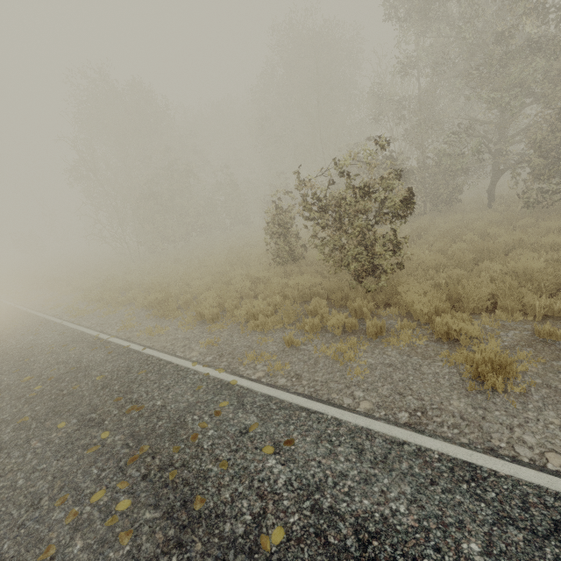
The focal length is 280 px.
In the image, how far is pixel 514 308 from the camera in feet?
18.9

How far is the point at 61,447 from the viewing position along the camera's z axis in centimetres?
404

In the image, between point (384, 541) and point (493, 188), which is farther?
point (493, 188)

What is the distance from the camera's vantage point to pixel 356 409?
398cm

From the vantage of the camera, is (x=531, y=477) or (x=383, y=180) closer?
(x=531, y=477)

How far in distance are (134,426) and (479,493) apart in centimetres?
435

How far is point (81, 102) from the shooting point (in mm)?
22016

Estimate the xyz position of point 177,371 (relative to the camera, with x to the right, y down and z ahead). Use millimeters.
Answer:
(-2045, 1802, 5570)

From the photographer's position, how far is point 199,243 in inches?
893

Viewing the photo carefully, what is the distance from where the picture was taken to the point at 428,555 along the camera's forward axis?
7.27ft

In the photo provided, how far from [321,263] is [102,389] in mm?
7747

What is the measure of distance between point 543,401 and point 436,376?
1.21 metres

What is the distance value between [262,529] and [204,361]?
3.74 metres

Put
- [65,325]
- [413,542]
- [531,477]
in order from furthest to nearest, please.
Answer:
[65,325] → [531,477] → [413,542]

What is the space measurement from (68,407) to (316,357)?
4533 millimetres

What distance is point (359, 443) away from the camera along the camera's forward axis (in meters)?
3.31

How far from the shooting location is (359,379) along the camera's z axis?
460 centimetres

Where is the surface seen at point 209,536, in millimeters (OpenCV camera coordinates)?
(-665, 2377, 2609)

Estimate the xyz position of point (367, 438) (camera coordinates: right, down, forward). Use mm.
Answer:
(1043, 1892, 3354)

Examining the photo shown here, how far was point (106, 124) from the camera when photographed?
22.9 meters

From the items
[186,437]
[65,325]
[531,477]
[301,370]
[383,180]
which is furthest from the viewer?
[65,325]

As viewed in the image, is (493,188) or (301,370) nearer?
(301,370)

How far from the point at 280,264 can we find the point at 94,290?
34.5 feet
